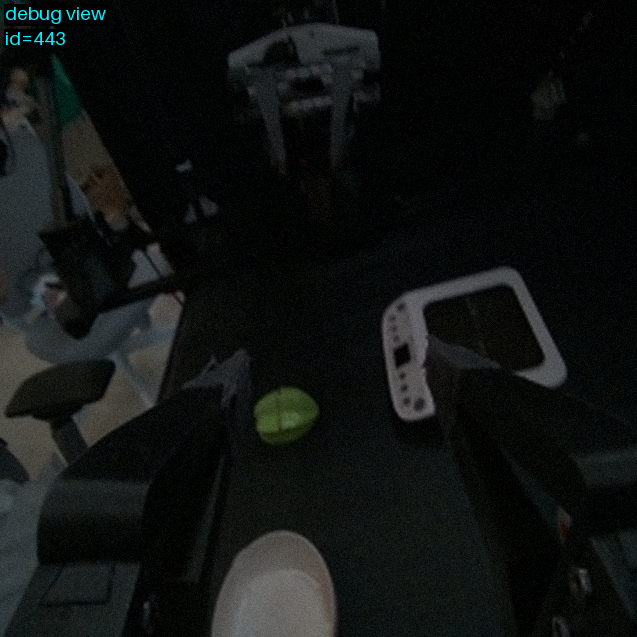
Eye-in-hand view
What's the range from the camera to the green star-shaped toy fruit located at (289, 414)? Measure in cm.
47.2 centimetres
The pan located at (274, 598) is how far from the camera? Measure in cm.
36.9 centimetres
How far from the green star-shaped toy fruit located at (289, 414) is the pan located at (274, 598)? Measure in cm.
15.3 centimetres
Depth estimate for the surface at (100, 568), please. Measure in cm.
6.9 centimetres
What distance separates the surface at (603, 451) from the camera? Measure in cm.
7.4 centimetres
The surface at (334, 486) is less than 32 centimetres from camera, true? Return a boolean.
false
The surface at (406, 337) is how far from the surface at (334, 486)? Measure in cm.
16.3 centimetres
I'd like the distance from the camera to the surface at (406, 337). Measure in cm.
49.1 centimetres
